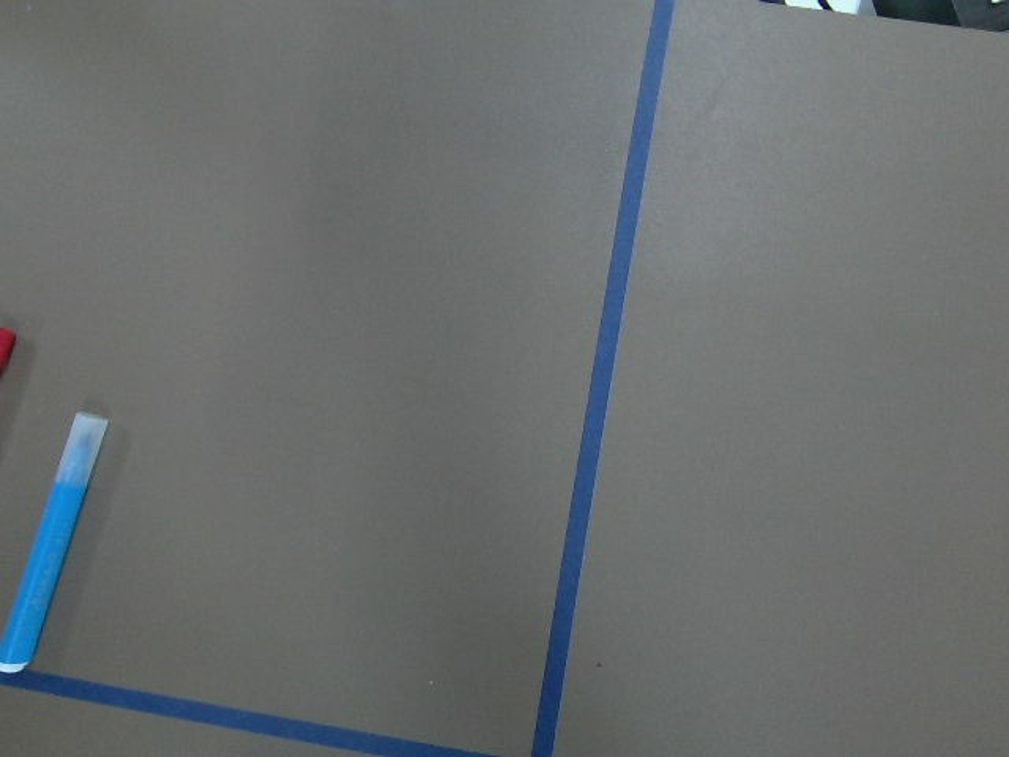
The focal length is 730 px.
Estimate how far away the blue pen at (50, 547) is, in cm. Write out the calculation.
Physical size ≈ 13.2 cm
Opposite edges: (9, 672), (93, 417)
Apparent size = √((93 − 9)² + (672 − 417)²) = 268 px
Distance = focal length × physical size ÷ apparent size = 730 × 13.2 ÷ 268 = 36.0 cm
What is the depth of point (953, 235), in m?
0.366
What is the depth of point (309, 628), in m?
0.366
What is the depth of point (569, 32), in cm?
38.1
